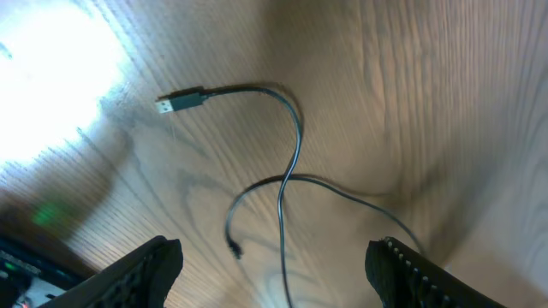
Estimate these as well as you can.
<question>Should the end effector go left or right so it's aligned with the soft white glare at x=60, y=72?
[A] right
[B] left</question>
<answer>[B]</answer>
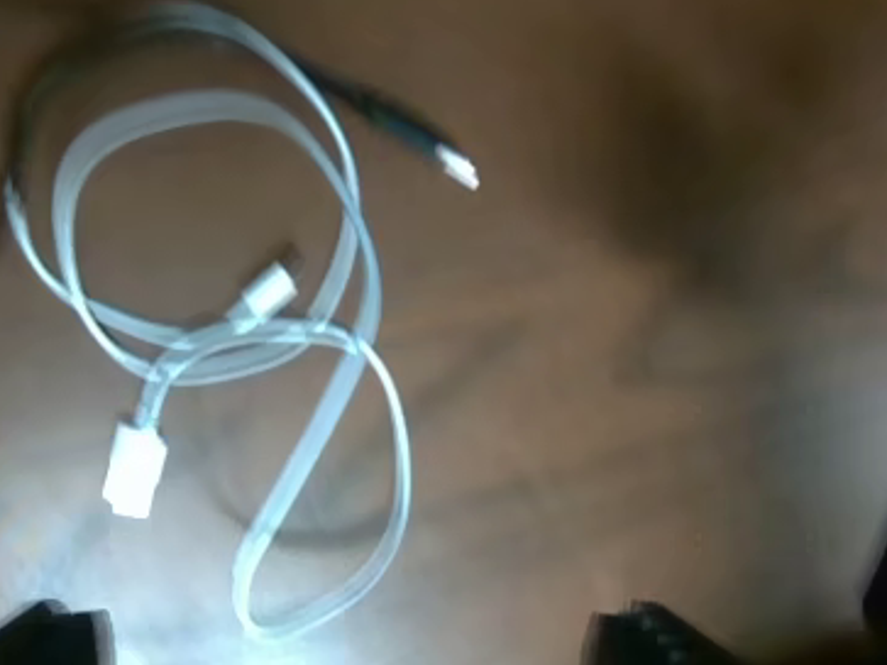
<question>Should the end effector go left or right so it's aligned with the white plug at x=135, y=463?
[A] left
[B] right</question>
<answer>[A]</answer>
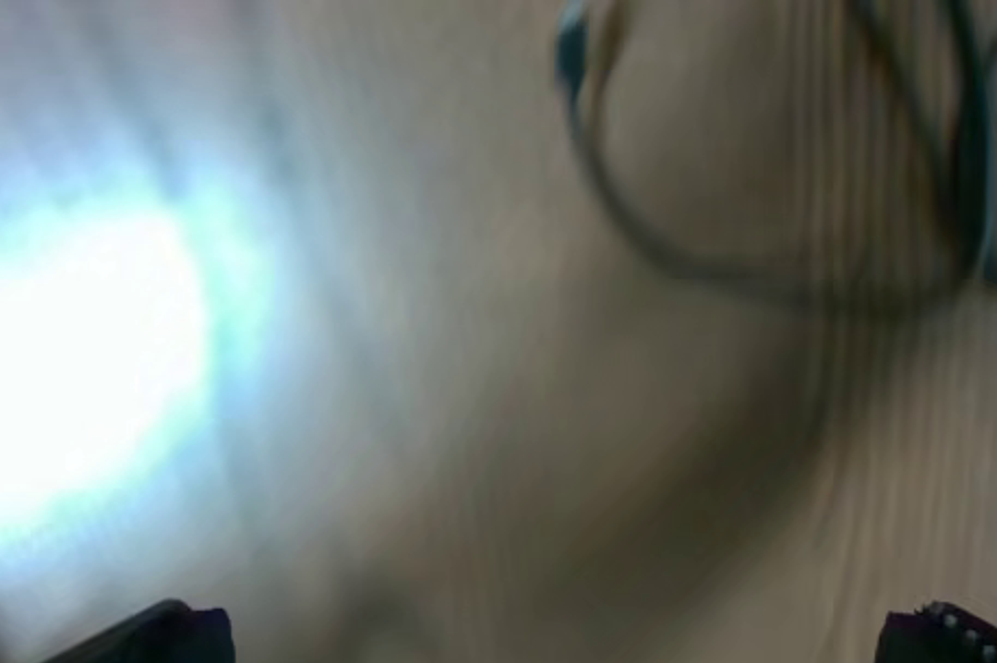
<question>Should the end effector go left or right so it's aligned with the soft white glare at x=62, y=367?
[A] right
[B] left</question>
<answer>[B]</answer>
